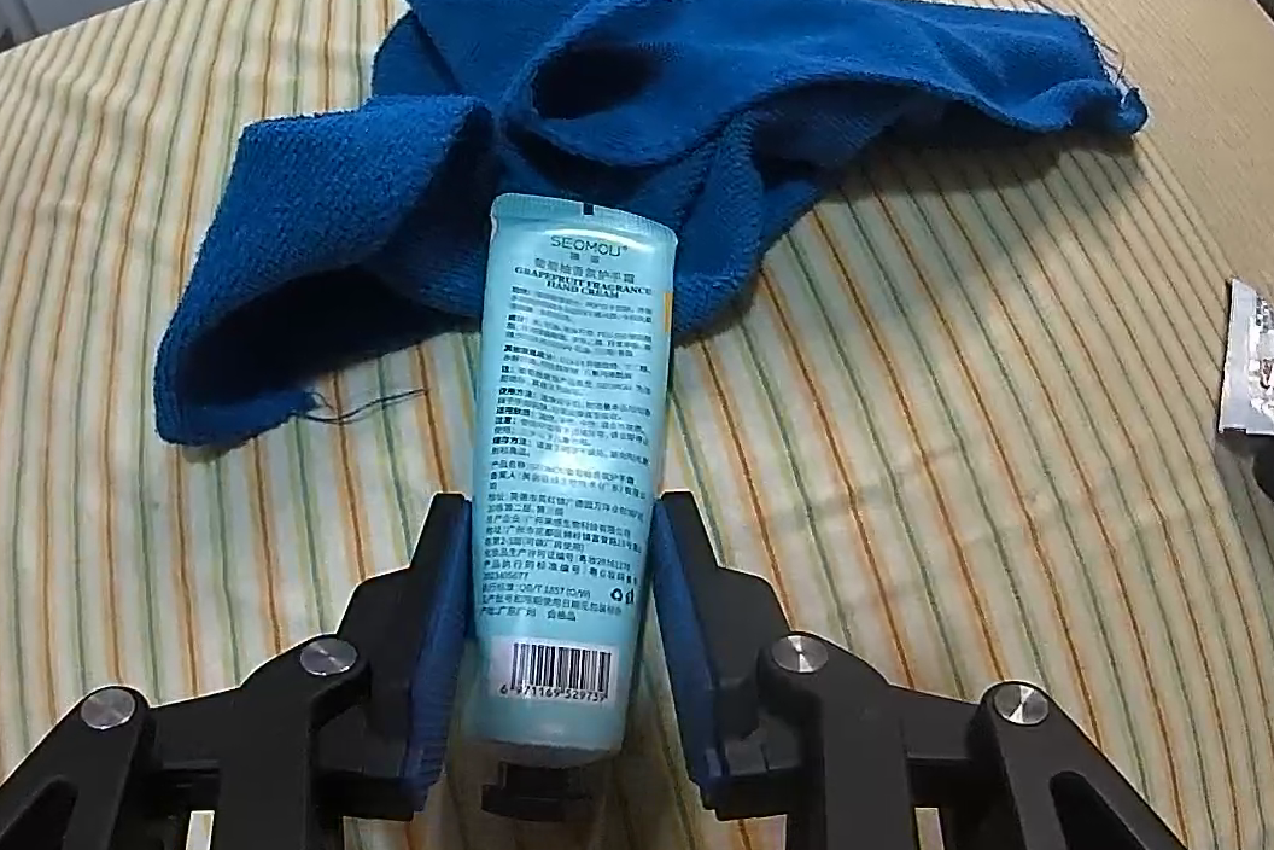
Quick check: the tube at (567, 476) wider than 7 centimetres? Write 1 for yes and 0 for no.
0
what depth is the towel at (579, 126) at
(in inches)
~6 inches
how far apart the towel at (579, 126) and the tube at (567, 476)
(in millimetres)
~71 millimetres
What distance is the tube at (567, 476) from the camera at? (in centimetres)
~11 centimetres
